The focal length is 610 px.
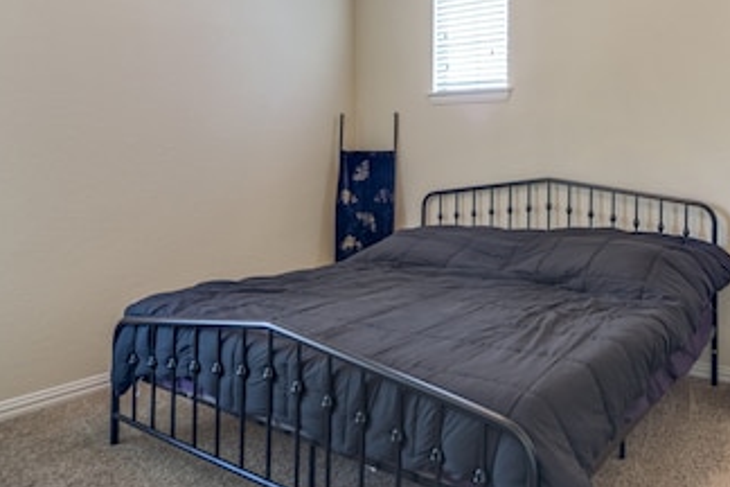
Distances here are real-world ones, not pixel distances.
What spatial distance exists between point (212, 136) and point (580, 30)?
2.31 metres

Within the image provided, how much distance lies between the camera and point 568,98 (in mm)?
3474

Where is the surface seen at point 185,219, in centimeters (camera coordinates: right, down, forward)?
(-99, -17, 383)

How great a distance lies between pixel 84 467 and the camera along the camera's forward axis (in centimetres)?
274

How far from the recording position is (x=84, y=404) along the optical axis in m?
3.39

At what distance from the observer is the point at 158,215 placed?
3715 mm

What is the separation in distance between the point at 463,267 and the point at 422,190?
1.18 metres

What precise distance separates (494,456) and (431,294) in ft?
4.10

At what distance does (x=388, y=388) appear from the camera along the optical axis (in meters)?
1.79

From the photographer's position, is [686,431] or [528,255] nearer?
[686,431]

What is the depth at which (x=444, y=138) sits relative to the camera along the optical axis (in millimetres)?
4126

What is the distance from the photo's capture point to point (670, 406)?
285cm

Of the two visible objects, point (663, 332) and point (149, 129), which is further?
point (149, 129)

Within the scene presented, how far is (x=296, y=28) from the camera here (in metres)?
4.21

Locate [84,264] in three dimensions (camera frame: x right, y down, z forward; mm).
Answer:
(-1359, 71, 3473)

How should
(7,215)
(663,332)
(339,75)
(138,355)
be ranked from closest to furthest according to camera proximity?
(663,332) → (138,355) → (7,215) → (339,75)

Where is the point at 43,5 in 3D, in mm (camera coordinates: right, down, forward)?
(-1498, -1164, 3159)

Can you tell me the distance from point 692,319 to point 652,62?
150 centimetres

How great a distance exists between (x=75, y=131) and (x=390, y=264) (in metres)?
1.72

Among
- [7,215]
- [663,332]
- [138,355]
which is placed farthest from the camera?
[7,215]

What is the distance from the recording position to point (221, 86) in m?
3.88

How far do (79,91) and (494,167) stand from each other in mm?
2330

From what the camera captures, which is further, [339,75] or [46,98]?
[339,75]
